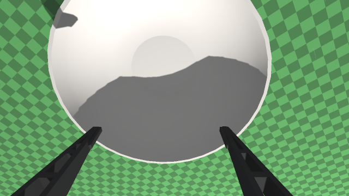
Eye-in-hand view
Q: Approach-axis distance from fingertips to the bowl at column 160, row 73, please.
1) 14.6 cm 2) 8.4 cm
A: 2
